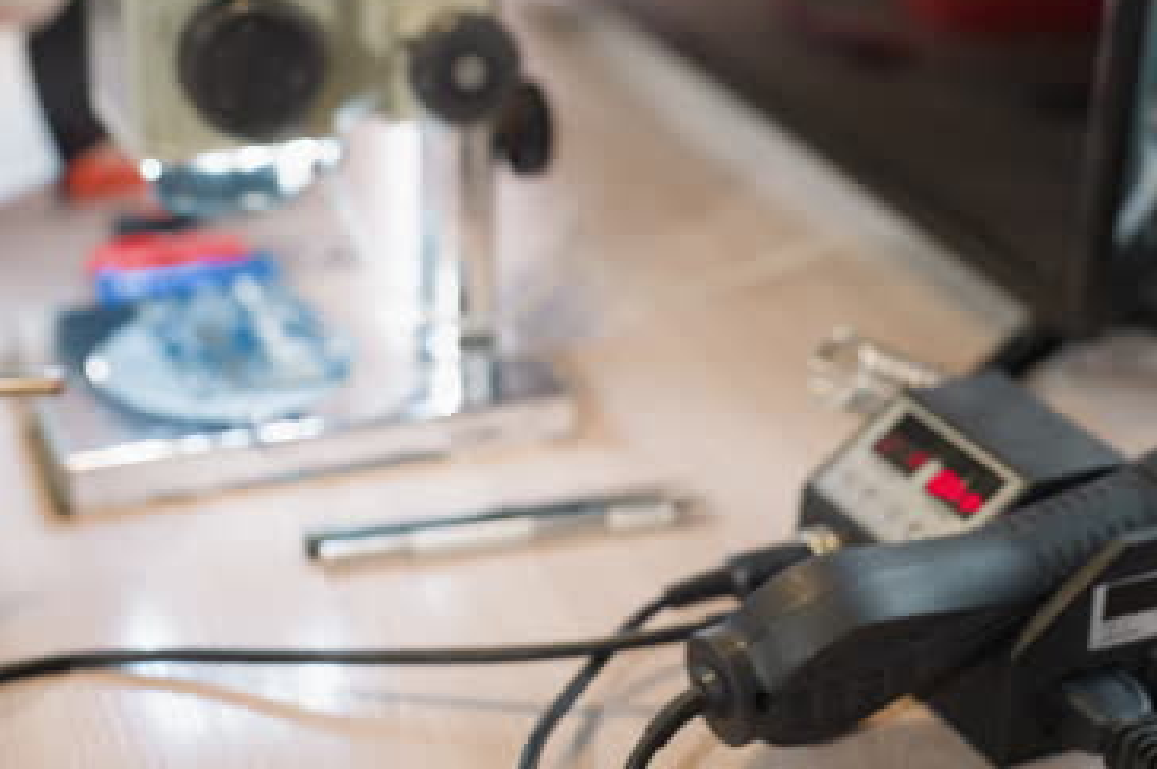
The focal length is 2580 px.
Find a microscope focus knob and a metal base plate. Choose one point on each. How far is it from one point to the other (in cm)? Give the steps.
Microscope focus knob: at (252, 65), depth ≈ 98.4 cm
Metal base plate: at (284, 446), depth ≈ 105.0 cm
Gap in the image plane ≈ 14.8 cm
Depth gap = 105.0 − 98.4 = 6.6 cm
Straight-line distance = √(gap in the image plane² + depth gap²) = √(14.8² + 6.6²) = 16.2 cm
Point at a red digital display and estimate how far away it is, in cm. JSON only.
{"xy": [939, 465], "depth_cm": 92.2}
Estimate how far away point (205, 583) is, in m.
0.989
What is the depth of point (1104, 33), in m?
0.970
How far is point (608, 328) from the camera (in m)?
1.179
